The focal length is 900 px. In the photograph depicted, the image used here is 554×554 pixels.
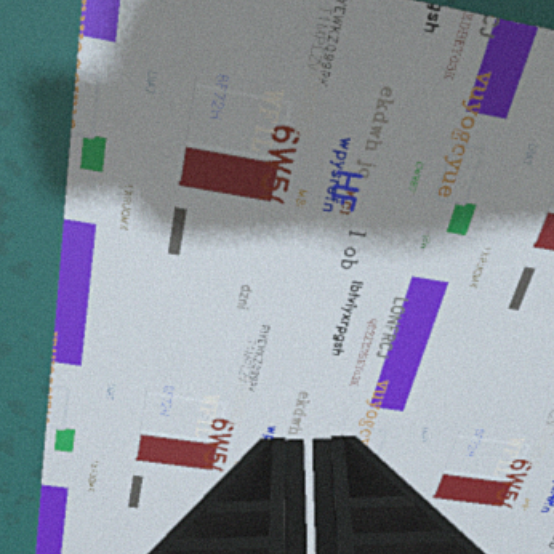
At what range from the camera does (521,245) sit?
19.1 cm

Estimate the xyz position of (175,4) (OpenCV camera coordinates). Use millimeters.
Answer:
(-18, -49, 163)

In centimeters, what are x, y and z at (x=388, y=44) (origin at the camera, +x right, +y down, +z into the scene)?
(2.1, -4.4, 16.8)

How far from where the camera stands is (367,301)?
19.8 cm

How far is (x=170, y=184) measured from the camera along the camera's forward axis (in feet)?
0.599

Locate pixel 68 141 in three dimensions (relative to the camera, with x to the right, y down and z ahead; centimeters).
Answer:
(-4.1, -2.6, 17.8)

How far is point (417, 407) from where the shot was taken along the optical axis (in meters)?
0.215

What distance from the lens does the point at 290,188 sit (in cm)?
18.3

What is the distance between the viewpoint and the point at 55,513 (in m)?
0.232

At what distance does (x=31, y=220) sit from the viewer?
0.613 feet

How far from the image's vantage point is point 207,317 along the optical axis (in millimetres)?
200

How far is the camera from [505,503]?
0.763ft

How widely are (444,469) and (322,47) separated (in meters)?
0.114
